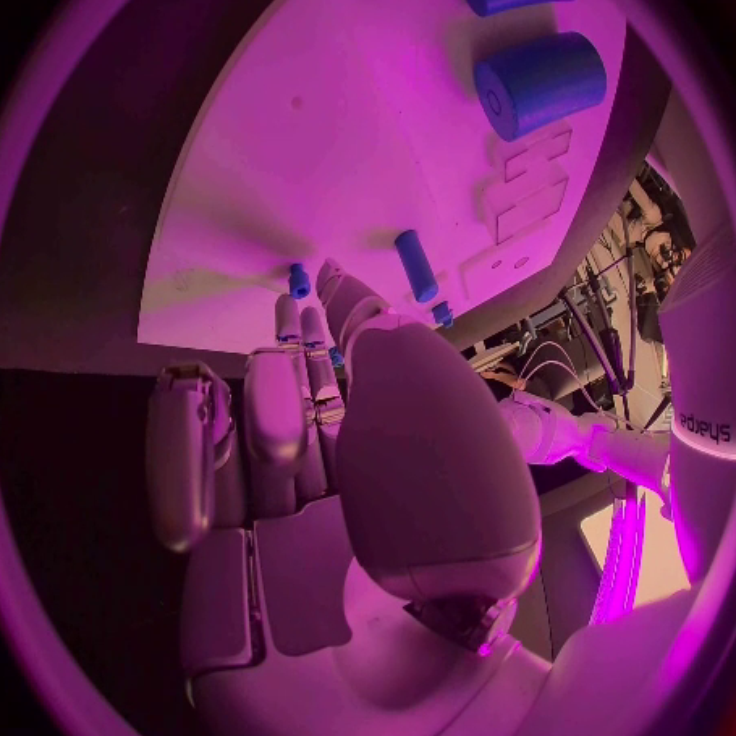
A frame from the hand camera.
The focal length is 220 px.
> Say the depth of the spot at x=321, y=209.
Depth: 3.8 inches.
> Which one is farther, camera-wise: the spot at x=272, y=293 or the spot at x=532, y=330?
the spot at x=532, y=330
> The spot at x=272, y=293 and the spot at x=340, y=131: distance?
roughly 4.4 inches
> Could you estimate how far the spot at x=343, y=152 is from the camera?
Around 2.9 inches.
